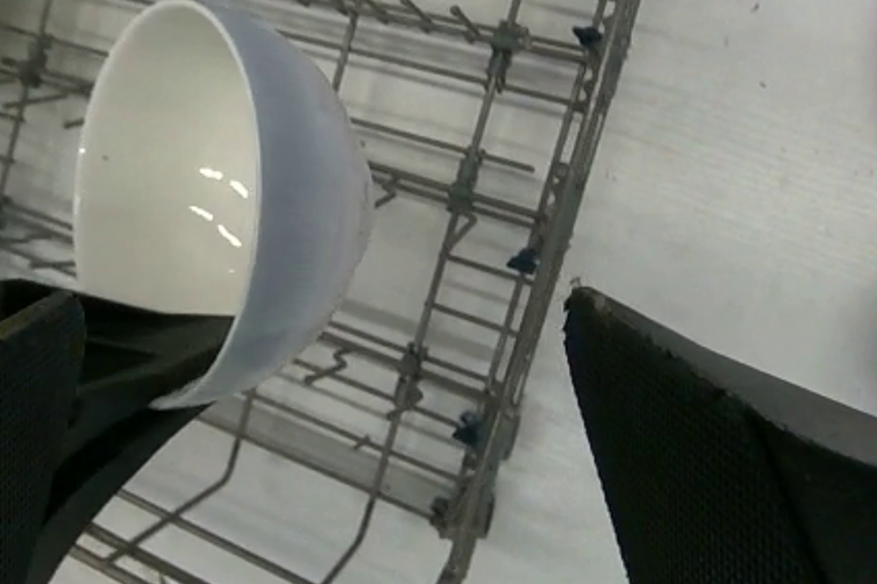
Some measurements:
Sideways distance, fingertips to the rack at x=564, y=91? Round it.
Roughly 13 cm to the right for the rack at x=564, y=91.

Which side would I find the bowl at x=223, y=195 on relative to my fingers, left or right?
Left!

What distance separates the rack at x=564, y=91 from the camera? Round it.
It's about 46 cm away.

